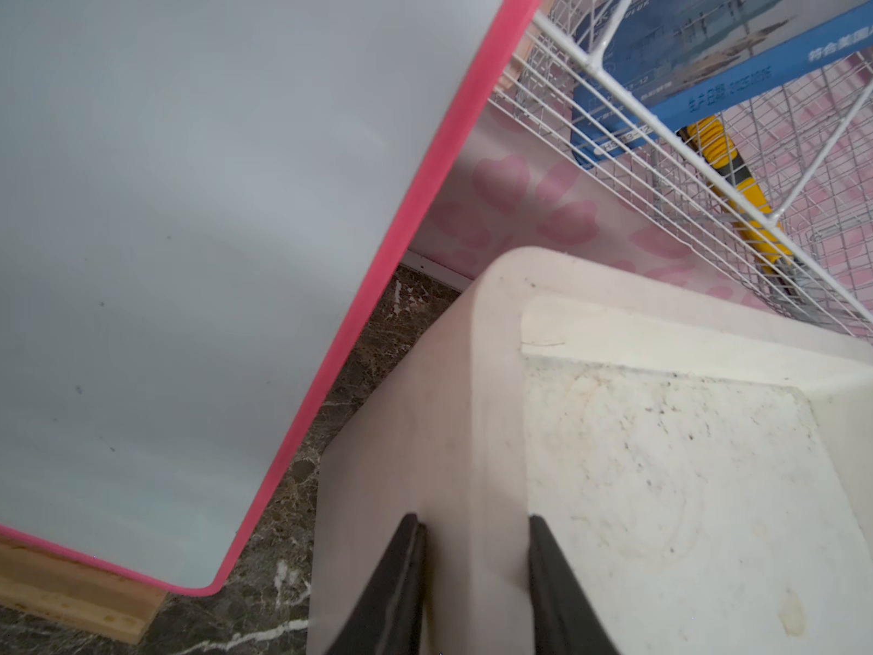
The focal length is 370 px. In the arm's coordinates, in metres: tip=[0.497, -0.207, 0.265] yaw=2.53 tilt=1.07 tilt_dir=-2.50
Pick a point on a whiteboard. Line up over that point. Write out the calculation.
Whiteboard: pixel (132, 255)
Spot straight below the gripper: (474, 533)
Error right in the image ≈ -0.094 m
Error up in the image ≈ 0.061 m
Image right, in the arm's axes = (cos(yaw), sin(yaw)) = (cos(2.53), sin(2.53)) = (-0.819, 0.574)
Image up, in the arm's axes = (-sin(yaw), cos(yaw)) = (-0.574, -0.819)
Move = error right × image right + error up × image up = -0.094 × (-0.819, 0.574) + 0.061 × (-0.574, -0.819) = (0.042, -0.104) m
Target = tip + move = (0.497, -0.207) + (0.042, -0.104) = (0.539, -0.311) m
Length of the move = √(0.042² + (-0.104)²) = 0.112 m
Lined up to begin with (within 0.02 m)? 0.112 ≥ 0.02, so no
